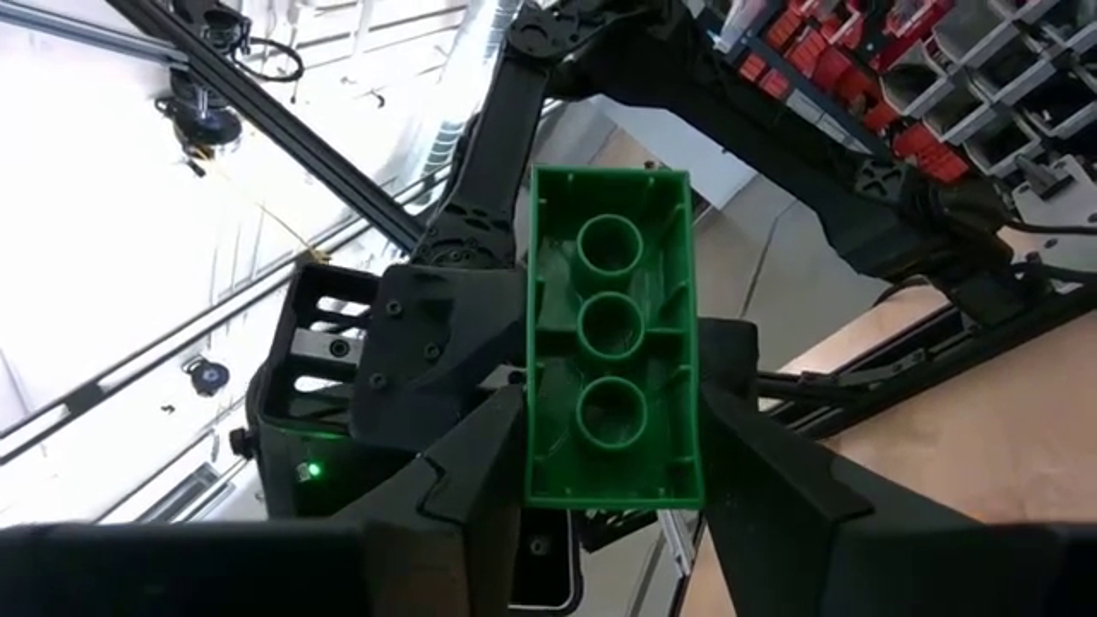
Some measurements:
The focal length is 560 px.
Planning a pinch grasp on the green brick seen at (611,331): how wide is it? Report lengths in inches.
1.2 inches
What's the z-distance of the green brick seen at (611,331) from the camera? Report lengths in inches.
4.5 inches
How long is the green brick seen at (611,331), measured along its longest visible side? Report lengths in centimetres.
6.5 centimetres
